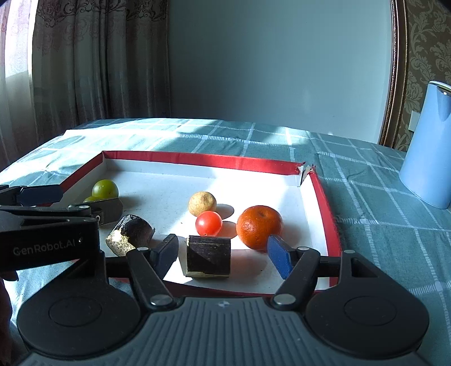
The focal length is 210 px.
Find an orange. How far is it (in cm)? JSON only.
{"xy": [258, 226], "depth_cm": 18.0}
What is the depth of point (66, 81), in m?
0.649
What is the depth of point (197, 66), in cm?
105.9
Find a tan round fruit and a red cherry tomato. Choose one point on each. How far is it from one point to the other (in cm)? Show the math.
Tan round fruit: pixel (202, 202), depth ≈ 21.5 cm
Red cherry tomato: pixel (209, 223), depth ≈ 19.4 cm
Offset across the image ≈ 1.9 cm
Depth offset = 21.5 − 19.4 = 2.1 cm
Distance = √(offset across the image² + depth offset²) = √(1.9² + 2.1²) = 2.8 cm
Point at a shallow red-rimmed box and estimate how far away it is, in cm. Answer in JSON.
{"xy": [197, 160], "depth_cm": 29.0}
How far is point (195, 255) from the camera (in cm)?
14.5
